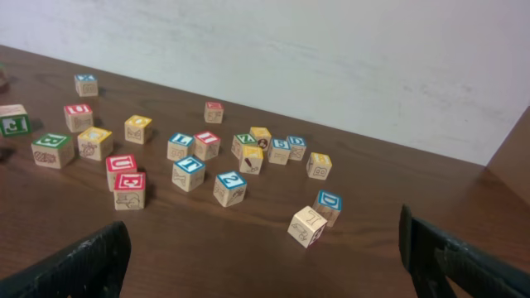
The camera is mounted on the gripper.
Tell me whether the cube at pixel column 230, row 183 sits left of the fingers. Yes.
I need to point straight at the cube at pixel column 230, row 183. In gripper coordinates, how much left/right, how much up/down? Left 0.04 m / down 0.11 m.
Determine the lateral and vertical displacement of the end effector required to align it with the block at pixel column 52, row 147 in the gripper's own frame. Left 0.25 m / down 0.06 m.
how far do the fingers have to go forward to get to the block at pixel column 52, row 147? Roughly 0.21 m.
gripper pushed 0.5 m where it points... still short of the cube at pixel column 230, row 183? No.
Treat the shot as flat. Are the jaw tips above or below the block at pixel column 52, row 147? Below.
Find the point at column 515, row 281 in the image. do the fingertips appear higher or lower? Higher.
